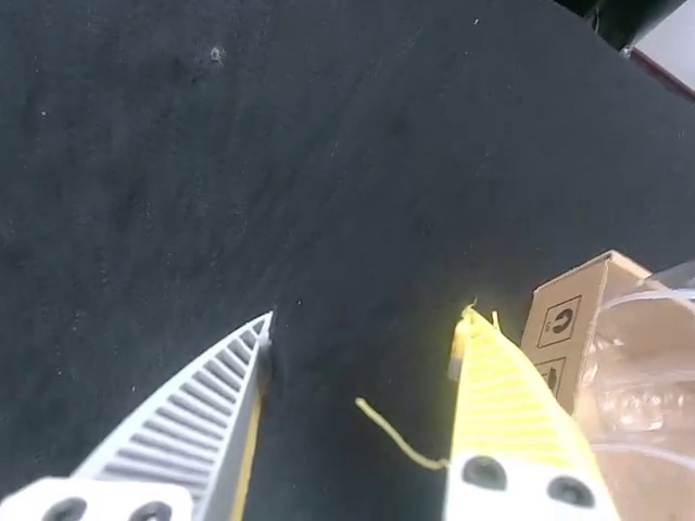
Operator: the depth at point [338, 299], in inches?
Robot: Looks like 9.0 inches.
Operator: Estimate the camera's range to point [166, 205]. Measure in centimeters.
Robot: Maybe 22.2 centimeters.
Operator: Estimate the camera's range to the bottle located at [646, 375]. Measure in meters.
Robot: Its depth is about 0.253 meters.
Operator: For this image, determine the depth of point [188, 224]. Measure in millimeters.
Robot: Around 222 millimeters.
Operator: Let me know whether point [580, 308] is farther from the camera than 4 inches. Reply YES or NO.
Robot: YES.
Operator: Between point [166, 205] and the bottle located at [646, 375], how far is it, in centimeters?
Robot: Best guess: 25.1 centimeters.
